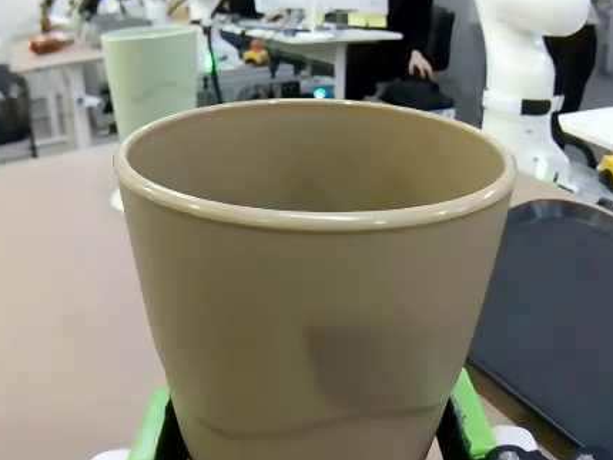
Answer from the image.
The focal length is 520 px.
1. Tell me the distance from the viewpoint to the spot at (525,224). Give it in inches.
17.4
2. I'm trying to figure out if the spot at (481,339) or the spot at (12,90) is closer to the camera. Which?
spot at (481,339)
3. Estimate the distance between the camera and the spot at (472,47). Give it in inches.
133.1
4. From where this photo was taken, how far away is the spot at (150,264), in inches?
3.2
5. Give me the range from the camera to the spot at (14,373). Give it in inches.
10.5
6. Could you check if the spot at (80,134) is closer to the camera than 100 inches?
Yes.
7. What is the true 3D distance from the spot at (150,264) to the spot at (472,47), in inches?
147.1
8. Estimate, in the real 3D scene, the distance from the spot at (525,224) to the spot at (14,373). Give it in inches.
16.5
